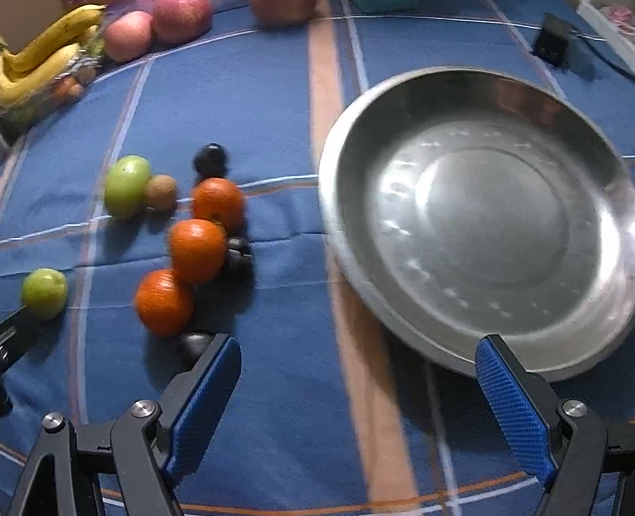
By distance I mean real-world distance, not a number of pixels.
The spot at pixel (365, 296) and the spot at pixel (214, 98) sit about 23.4 centimetres from each other.
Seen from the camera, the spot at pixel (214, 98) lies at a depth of 28.1 centimetres.
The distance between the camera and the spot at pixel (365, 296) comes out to 16.5 centimetres.
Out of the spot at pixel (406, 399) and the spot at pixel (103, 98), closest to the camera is the spot at pixel (406, 399).
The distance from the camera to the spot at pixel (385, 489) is 15.2 centimetres.
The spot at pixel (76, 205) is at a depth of 25.7 centimetres.
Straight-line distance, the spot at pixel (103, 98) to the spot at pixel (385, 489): 45.8 centimetres.
